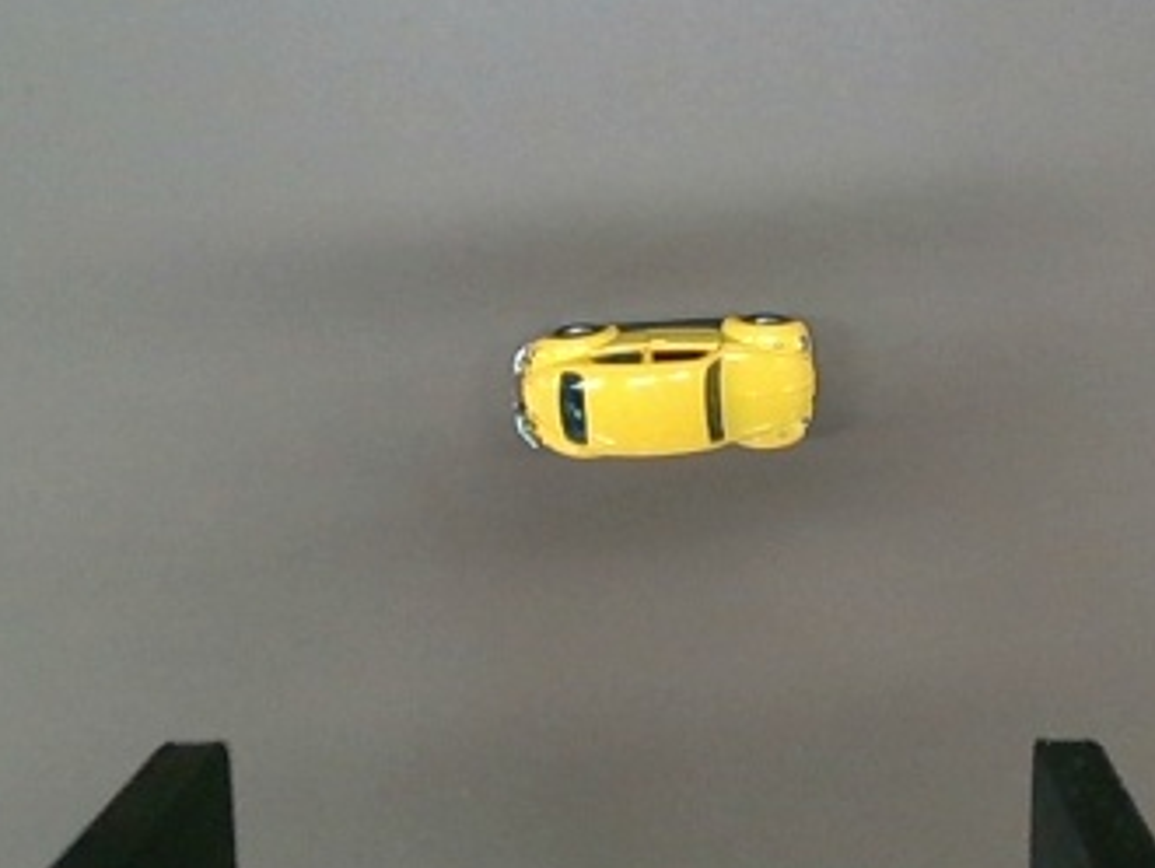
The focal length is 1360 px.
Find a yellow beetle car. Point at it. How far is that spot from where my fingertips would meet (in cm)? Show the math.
Where the fingertips would meet: pixel (636, 769), depth ~ 16.4 cm
Yellow beetle car: pixel (698, 383), depth ~ 47.3 cm
Ahead = object depth - fingertip depth = 47.3 - 16.4 = 30.9 cm
Right of the fingertips ~ 0.2 cm
Down from the fingertips ~ -1.8 cm
Total distance = sqrt(ahead**2 + right**2 + down**2) = sqrt(30.9**2 + 0.2**2 + (-1.8)**2) = 31.0 cm
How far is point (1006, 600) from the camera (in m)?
0.53
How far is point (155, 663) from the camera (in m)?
0.52
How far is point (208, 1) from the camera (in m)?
0.47
